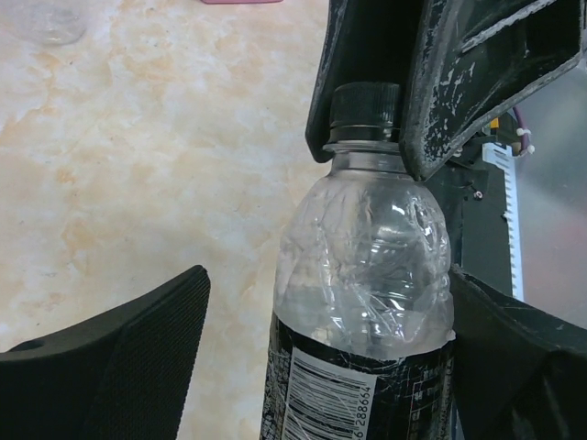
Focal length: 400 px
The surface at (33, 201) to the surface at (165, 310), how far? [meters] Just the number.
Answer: 0.212
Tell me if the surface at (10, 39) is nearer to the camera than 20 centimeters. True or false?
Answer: false
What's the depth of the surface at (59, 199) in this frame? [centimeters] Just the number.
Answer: 27.1
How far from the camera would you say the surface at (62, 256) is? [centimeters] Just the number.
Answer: 25.4
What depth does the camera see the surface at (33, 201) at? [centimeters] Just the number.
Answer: 26.6
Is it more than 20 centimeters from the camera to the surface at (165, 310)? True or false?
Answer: false
